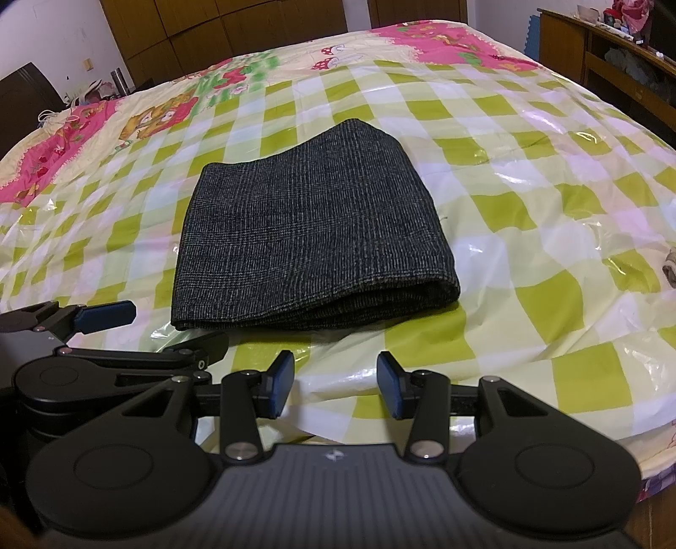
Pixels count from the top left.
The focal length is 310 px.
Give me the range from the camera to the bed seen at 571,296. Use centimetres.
The depth is 19.1 centimetres.
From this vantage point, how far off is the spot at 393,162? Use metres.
It's roughly 0.270 metres from the lens.
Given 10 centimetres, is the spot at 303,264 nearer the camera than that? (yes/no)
No
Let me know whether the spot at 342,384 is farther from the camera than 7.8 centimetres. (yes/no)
Yes
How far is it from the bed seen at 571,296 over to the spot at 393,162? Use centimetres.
About 19.3 centimetres apart.
